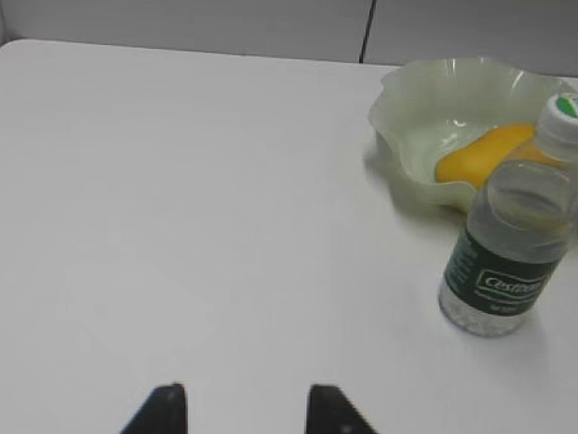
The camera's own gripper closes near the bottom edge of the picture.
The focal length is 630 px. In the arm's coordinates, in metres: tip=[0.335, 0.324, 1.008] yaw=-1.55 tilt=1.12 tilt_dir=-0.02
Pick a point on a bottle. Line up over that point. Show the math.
Bottle: at (514, 219)
Going straight down, the gripper lands: below the picture
Error right in the picture ≈ 0.176 m
Error up in the picture ≈ 0.218 m
Picture right, in the arm's axes = (cos(yaw), sin(yaw)) = (cos(-1.55), sin(-1.55)) = (0.021, -1.000)
Picture up, in the arm's axes = (-sin(yaw), cos(yaw)) = (1.000, 0.021)
Move = error right · picture right + error up · picture up = 0.176 · (0.021, -1.000) + 0.218 · (1.000, 0.021) = (0.222, -0.171) m
New position = tip + move = (0.335, 0.324) + (0.222, -0.171) = (0.557, 0.153) m
Distance to move = √(0.222² + (-0.171)²) = 0.280 m
Already lined up (within 0.02 m)? 0.280 ≥ 0.02, so no
